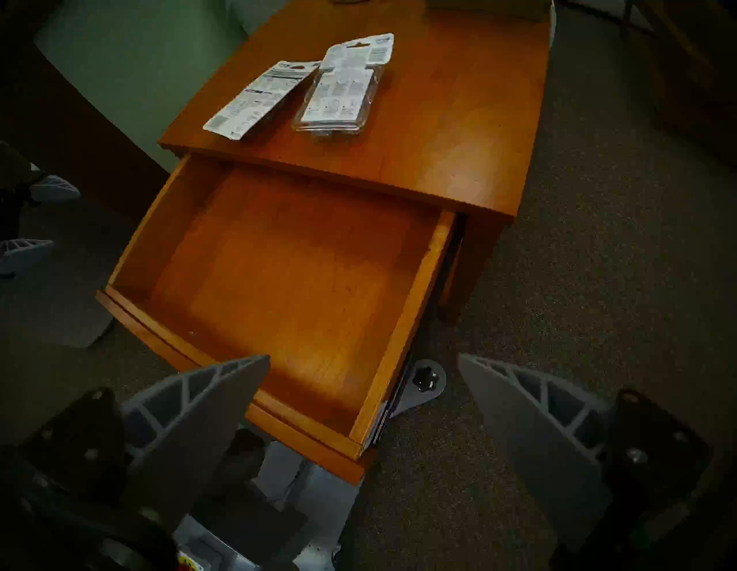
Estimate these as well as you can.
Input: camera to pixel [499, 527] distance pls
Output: 618 mm
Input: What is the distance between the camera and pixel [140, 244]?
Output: 401 mm
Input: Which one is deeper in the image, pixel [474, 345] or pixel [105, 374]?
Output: Pixel [105, 374]
